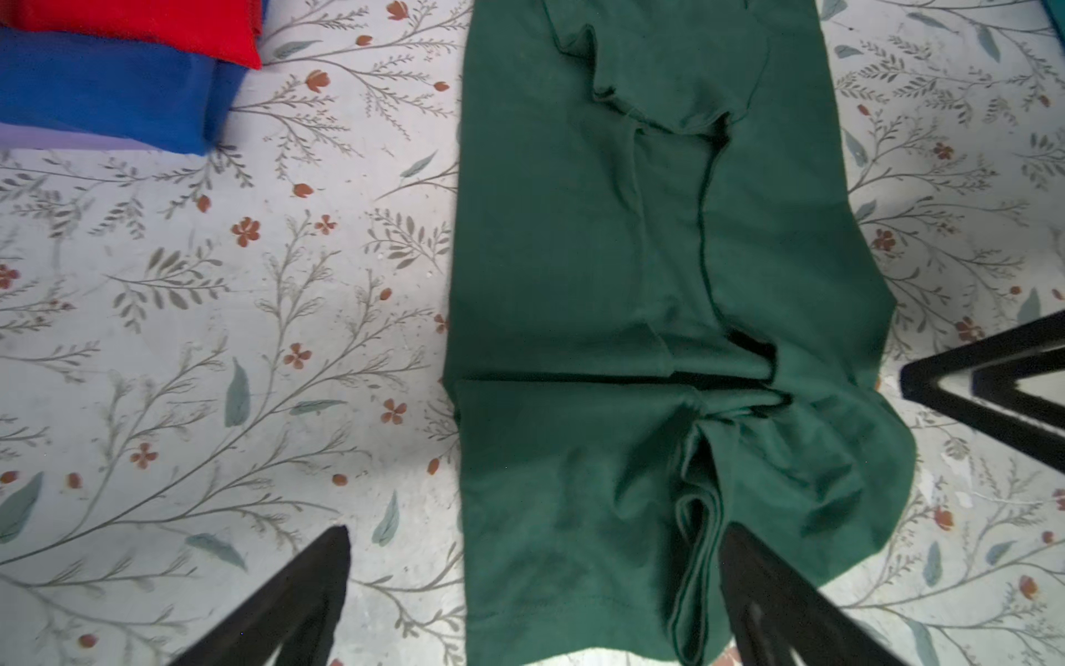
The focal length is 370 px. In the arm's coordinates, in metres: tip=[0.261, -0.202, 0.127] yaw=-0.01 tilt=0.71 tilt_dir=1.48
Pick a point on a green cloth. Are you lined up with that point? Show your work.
Green cloth: pixel (671, 299)
Where the gripper would land, going straight down: (514, 488)
Offset right in the image: about 0.096 m
Offset up in the image: about 0.101 m
Image right, in the arm's axes = (cos(yaw), sin(yaw)) = (cos(-0.01), sin(-0.01)) = (1.000, -0.010)
Image up, in the arm's axes = (-sin(yaw), cos(yaw)) = (0.010, 1.000)
Move = offset right * image right + offset up * image up = 0.096 * (1.000, -0.010) + 0.101 * (0.010, 1.000) = (0.097, 0.100) m
Target = tip + move = (0.261, -0.202) + (0.097, 0.100) = (0.358, -0.102) m
Distance to move = sqrt(0.097^2 + 0.100^2) = 0.139 m
Lined up (within 0.02 m)? 0.139 >= 0.02, so no
